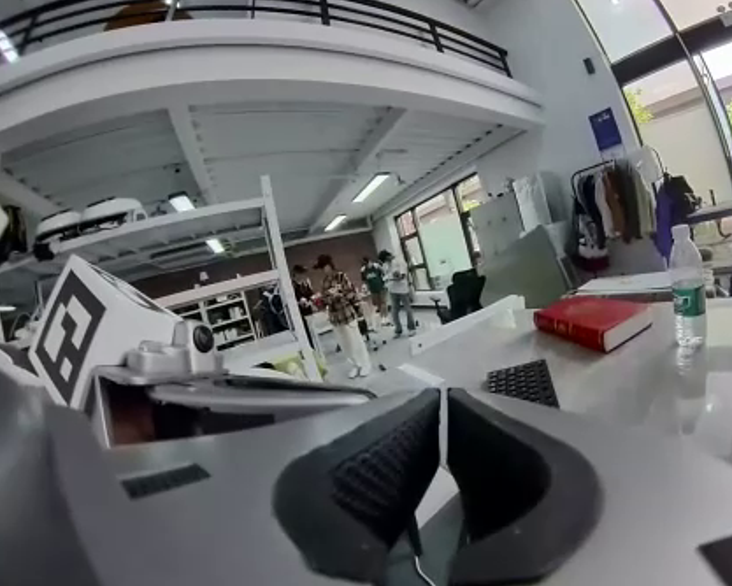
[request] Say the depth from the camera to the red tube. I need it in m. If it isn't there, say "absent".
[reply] absent
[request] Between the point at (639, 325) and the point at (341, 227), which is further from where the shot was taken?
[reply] the point at (341, 227)
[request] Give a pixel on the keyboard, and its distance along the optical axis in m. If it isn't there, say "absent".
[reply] (523, 383), 0.42 meters
